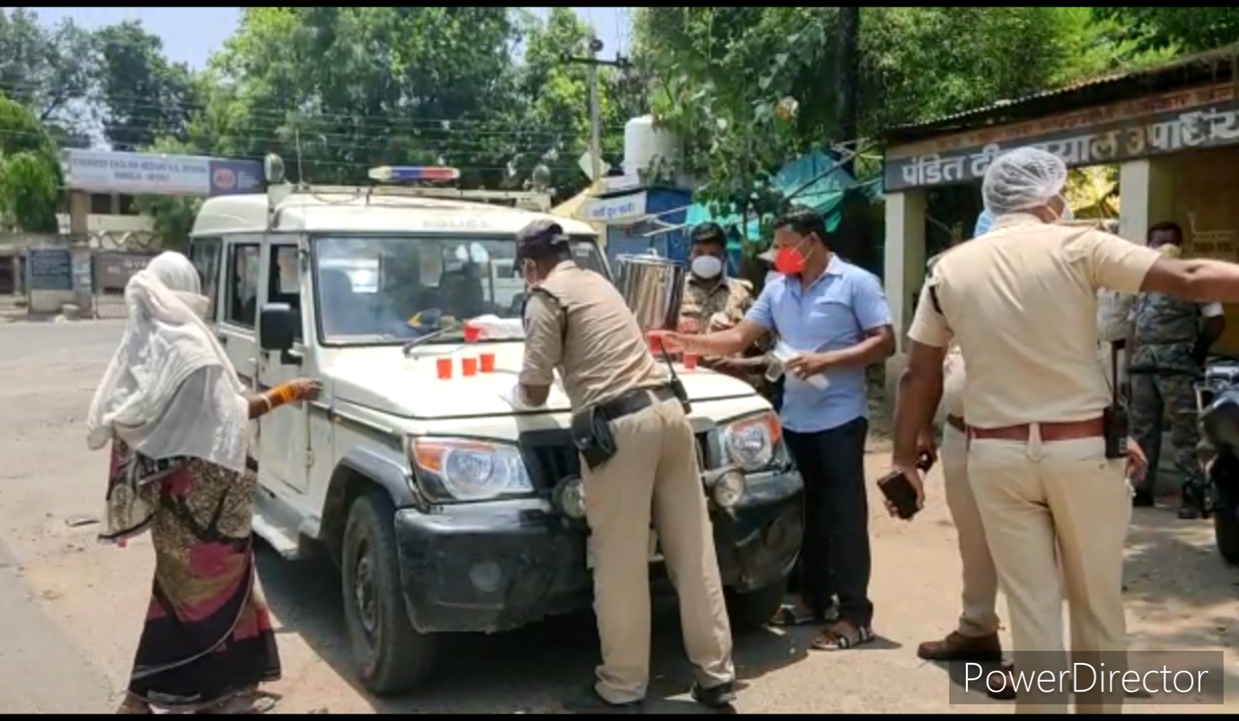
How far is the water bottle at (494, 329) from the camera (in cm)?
534.4
